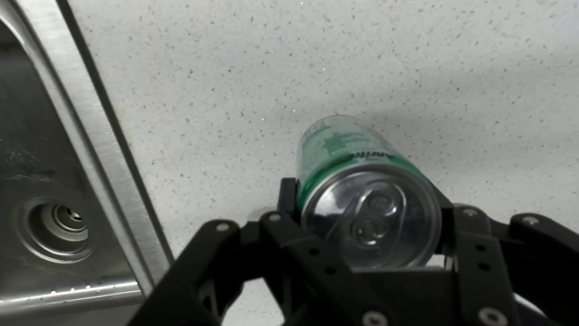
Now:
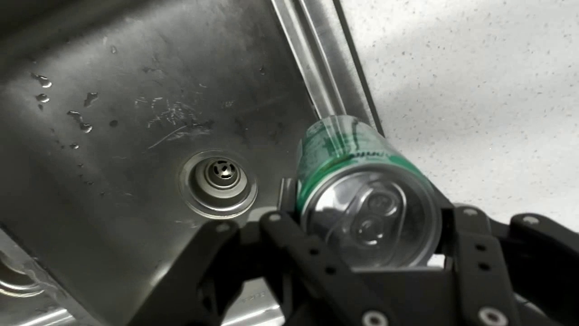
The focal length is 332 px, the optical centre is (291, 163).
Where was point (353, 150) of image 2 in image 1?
moved
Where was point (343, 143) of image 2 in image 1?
moved
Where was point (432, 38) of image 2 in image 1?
[193, 154]
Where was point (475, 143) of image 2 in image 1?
hidden
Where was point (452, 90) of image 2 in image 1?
[216, 201]
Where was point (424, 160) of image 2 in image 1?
hidden
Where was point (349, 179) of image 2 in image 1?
moved
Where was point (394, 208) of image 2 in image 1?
moved
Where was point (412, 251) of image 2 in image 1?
moved
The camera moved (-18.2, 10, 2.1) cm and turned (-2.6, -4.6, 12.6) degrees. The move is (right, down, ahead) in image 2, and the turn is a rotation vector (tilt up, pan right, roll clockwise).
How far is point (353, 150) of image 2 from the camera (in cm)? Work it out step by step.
Match in image 1: it moved, so can't triangulate
Depth ≈ 13.8 cm
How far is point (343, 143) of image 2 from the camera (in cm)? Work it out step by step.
Match in image 1: it moved, so can't triangulate
Depth ≈ 14.9 cm
